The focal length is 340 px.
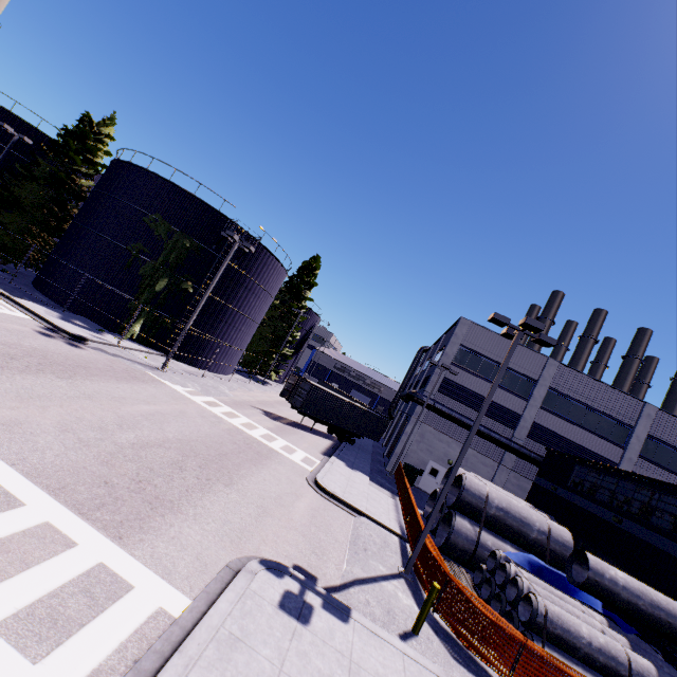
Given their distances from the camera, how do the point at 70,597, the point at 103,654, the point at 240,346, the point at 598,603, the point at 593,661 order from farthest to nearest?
the point at 240,346 → the point at 598,603 → the point at 593,661 → the point at 70,597 → the point at 103,654

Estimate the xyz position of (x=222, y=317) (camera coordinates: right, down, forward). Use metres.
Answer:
(-10.09, -1.80, 29.50)

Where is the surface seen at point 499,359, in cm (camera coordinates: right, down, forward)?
(1417, 181, 2973)

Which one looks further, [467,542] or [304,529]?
[467,542]

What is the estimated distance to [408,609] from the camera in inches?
392

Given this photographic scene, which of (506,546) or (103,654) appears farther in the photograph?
(506,546)

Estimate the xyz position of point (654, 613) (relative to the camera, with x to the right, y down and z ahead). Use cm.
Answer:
(885, 769, 948)

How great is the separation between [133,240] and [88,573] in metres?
25.3

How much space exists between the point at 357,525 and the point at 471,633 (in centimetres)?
552

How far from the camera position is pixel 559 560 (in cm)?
1597

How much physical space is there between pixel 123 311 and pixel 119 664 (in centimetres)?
2517

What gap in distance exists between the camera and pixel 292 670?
5.91 meters

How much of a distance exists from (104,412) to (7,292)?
54.4 ft

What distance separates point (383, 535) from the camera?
14.5 metres

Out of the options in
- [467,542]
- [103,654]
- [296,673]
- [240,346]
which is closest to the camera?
[103,654]

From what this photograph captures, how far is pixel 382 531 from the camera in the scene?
14875mm

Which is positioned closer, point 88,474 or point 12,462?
point 12,462

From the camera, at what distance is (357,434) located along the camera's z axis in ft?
107

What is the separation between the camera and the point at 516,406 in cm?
2889

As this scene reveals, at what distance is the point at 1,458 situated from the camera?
298 inches

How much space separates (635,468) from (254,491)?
31.0m

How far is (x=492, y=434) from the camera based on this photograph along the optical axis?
27375 millimetres

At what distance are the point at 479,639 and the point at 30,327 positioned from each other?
75.4 ft
